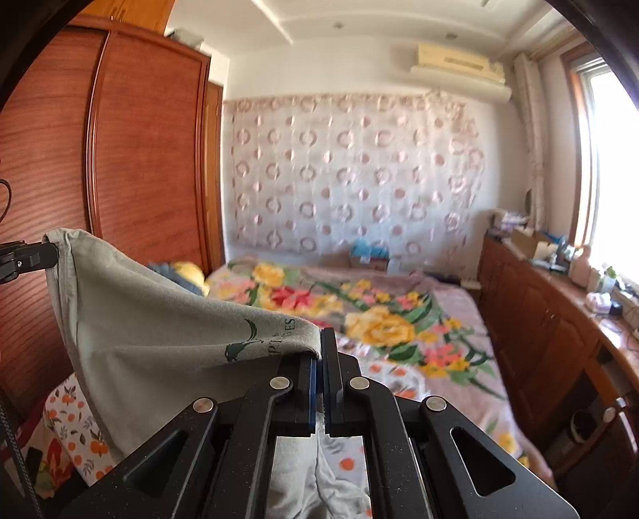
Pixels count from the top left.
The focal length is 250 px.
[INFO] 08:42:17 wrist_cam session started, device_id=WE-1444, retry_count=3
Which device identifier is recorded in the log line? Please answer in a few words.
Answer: WE-1444
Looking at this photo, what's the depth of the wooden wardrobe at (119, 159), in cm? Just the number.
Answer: 70
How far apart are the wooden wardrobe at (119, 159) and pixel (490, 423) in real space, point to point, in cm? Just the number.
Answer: 163
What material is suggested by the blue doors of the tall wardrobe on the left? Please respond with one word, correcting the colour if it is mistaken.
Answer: Reddish-brown
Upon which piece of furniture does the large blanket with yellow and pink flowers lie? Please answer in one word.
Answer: Bed
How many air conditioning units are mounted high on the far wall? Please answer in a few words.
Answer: One unit
